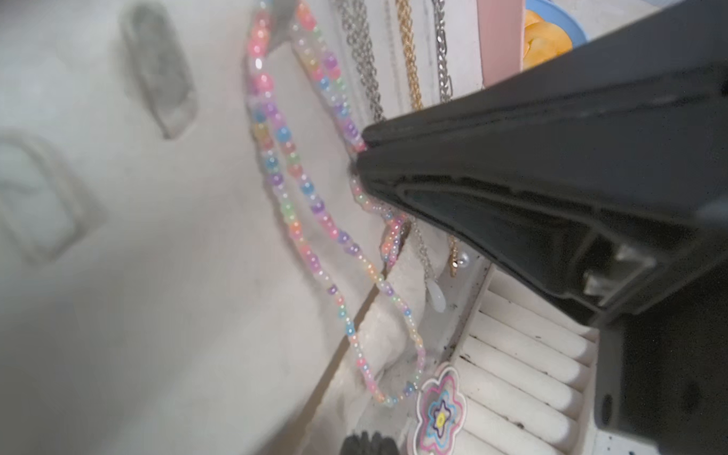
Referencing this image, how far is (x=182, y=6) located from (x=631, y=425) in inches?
4.44

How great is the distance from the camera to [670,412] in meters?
0.076

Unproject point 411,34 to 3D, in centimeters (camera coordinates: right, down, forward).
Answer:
(1.5, -5.6, 11.3)

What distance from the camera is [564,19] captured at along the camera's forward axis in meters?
0.397

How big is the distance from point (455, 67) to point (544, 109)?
3.43 inches

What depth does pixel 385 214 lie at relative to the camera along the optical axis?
4.54 inches

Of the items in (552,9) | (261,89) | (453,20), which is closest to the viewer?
(261,89)

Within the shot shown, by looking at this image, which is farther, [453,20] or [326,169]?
[453,20]

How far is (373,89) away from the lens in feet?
0.333

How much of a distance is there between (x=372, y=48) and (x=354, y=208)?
4.0 centimetres

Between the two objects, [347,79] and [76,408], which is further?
[347,79]

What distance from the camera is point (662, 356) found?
81 mm

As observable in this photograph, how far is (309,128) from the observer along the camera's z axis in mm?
80

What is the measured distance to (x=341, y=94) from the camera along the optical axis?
3.30 inches

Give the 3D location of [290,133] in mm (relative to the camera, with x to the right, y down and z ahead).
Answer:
(-15, -17, 71)

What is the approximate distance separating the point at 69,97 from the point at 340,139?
0.059m

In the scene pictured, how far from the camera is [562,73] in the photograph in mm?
70

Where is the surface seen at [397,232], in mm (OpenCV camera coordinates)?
(11, 2, 122)

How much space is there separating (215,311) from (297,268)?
0.067 ft

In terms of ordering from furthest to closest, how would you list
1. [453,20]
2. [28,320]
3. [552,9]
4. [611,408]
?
[552,9] → [453,20] → [611,408] → [28,320]

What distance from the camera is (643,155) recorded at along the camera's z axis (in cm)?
5.5

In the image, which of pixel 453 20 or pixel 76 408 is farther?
pixel 453 20
